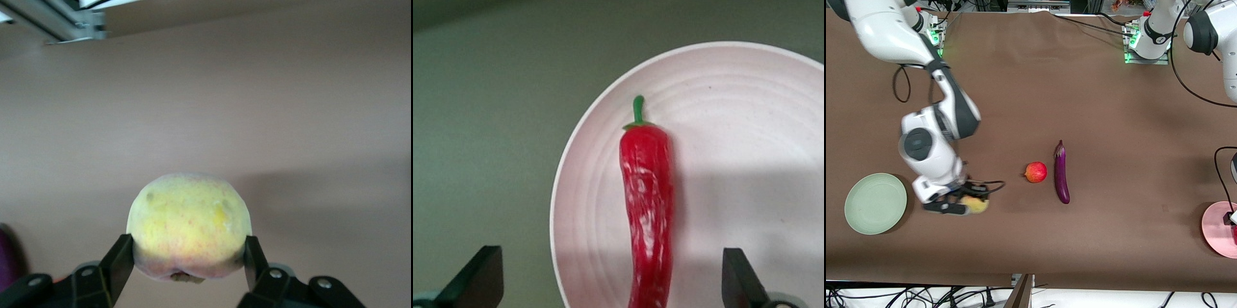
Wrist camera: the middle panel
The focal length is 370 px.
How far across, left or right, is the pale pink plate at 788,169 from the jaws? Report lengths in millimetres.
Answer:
The sideways correction needed to align the end effector with the pale pink plate at 788,169 is 90 mm to the right.
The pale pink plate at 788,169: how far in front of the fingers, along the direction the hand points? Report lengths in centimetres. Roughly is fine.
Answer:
The forward distance from the fingertips along the tool axis to the pale pink plate at 788,169 is 3 cm.
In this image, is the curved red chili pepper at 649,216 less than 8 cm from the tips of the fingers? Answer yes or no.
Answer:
Yes.
